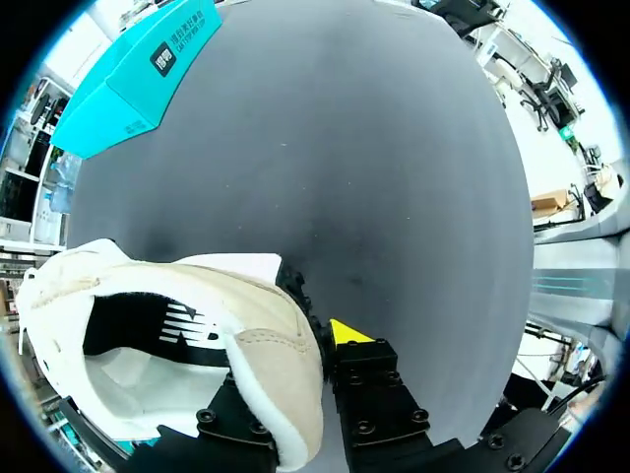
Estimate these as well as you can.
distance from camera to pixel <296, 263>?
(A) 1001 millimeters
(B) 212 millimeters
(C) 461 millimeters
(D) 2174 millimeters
(B) 212 millimeters
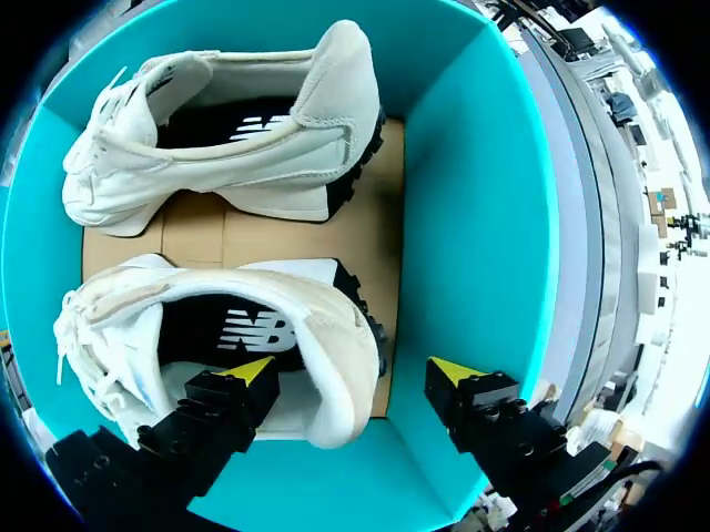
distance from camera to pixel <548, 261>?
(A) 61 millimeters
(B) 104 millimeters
(A) 61 millimeters
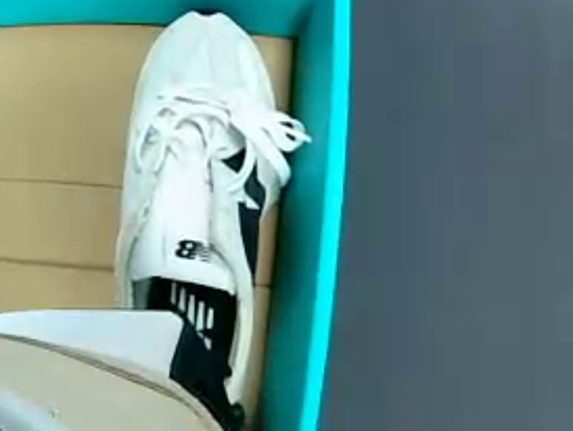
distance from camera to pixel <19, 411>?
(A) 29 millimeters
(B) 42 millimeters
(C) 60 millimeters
(C) 60 millimeters
